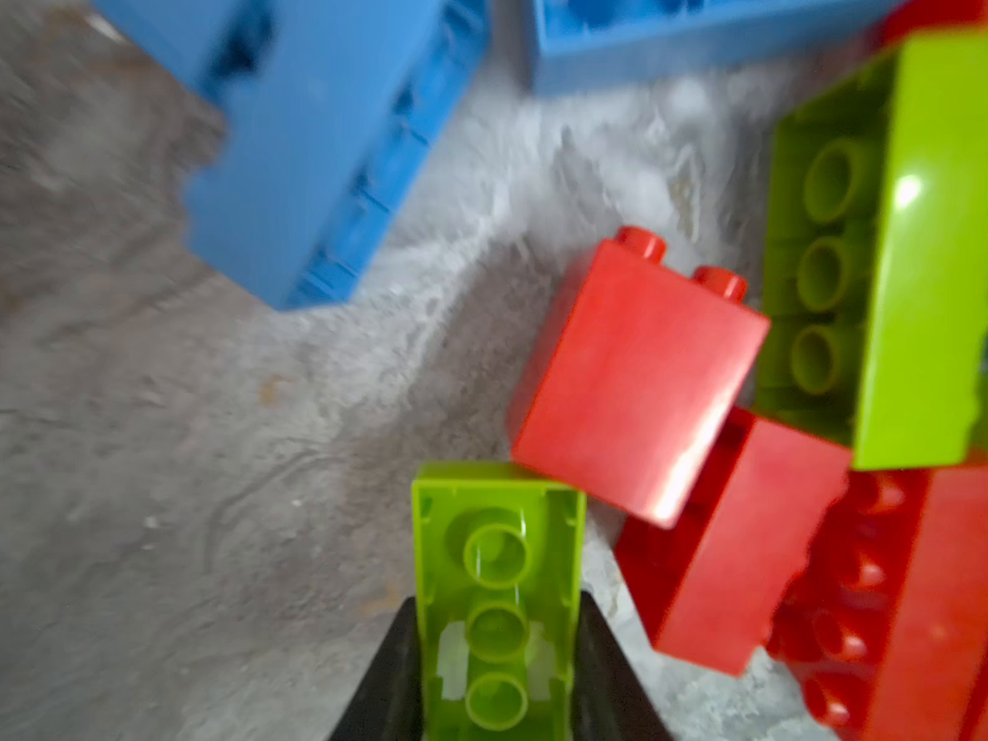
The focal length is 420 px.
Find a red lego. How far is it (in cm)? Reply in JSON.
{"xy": [708, 581], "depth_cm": 8.1}
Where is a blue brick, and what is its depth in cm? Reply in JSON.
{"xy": [600, 40], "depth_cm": 6.8}
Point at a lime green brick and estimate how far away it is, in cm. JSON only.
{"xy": [890, 199], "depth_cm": 6.6}
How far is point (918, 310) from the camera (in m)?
0.069
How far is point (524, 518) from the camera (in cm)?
8.2
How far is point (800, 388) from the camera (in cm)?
9.3
